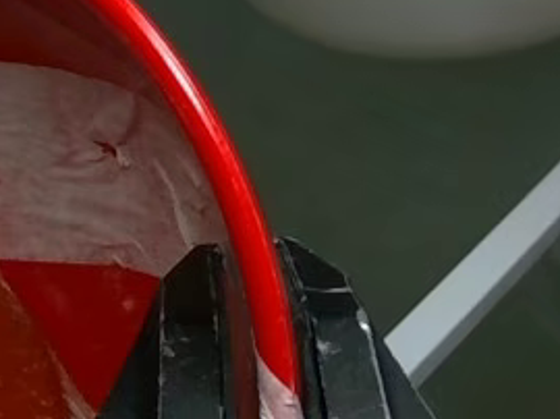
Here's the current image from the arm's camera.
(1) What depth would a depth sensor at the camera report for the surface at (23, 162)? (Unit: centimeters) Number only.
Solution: 12.5
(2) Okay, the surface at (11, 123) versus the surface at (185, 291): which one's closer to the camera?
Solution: surface at (185, 291)
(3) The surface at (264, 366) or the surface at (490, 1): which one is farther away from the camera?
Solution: surface at (490, 1)
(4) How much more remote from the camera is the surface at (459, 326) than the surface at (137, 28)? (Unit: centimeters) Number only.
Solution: 11.3
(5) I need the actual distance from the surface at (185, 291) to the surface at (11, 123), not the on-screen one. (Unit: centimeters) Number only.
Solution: 5.3
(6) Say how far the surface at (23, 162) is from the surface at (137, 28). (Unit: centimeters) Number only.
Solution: 5.4
